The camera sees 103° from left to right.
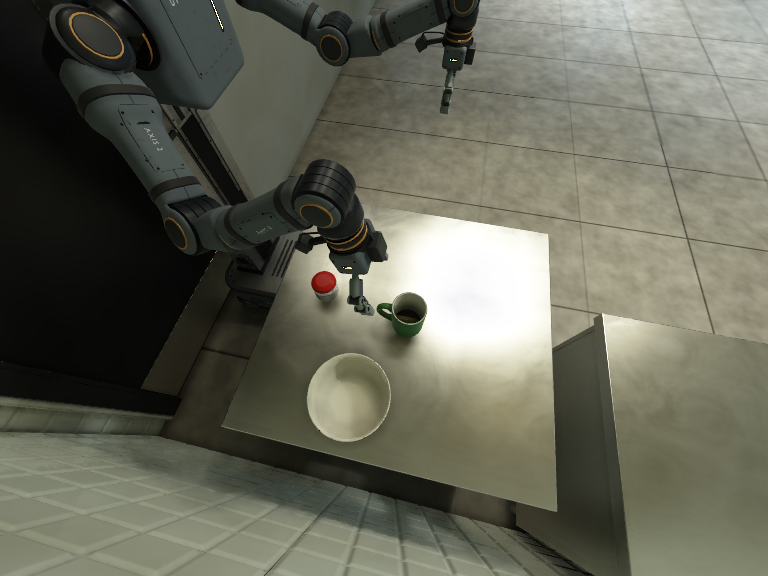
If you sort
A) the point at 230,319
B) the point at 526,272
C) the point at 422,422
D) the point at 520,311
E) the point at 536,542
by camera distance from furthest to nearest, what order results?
the point at 230,319 > the point at 536,542 > the point at 526,272 > the point at 520,311 > the point at 422,422

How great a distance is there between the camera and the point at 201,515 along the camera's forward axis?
0.559 m

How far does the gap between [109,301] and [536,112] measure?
2803mm

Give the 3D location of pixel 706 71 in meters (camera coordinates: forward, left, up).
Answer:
(2.527, -2.685, 1.802)

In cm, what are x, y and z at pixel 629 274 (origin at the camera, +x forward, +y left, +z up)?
(166.9, -135.0, 7.4)

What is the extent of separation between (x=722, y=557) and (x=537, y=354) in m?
0.477

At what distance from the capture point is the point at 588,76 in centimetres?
251.0

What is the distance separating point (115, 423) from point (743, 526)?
176.0 cm

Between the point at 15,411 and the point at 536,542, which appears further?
the point at 536,542

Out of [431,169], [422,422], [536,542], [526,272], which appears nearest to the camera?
[422,422]

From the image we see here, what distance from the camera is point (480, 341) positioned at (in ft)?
2.398

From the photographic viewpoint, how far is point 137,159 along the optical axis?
49.8cm

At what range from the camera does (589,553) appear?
2.294 ft

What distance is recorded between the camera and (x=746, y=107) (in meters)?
2.309

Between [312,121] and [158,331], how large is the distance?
177.2 centimetres

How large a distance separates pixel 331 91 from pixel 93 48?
2.350 metres

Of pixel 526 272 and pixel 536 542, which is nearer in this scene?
pixel 526 272

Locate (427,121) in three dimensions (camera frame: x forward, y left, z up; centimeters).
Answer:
(227.1, -32.5, 124.6)

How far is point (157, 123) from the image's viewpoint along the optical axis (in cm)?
52.0

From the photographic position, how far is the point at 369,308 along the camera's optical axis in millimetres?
516

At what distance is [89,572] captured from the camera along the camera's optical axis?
0.328m

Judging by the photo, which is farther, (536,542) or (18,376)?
(536,542)

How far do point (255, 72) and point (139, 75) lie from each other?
1130 millimetres
